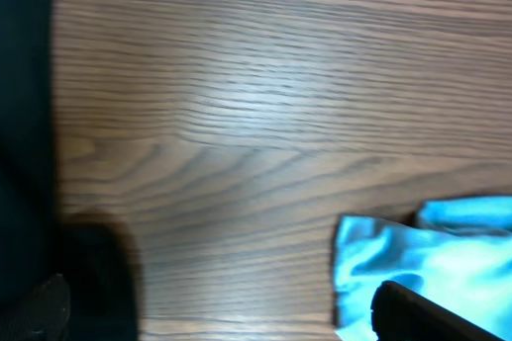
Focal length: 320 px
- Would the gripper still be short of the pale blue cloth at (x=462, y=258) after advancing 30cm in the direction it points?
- no
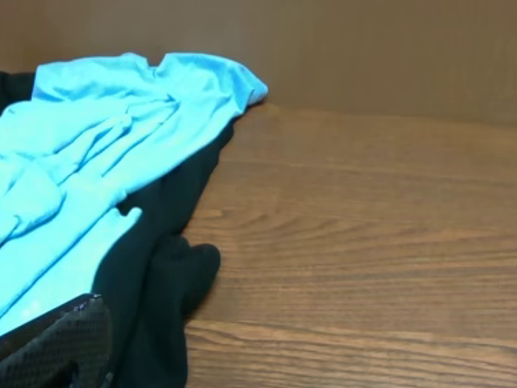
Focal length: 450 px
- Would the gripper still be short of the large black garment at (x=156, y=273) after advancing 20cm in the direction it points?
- no
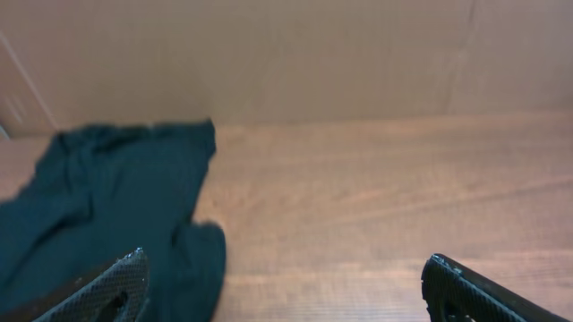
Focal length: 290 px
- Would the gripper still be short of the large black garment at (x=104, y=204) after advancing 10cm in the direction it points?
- yes
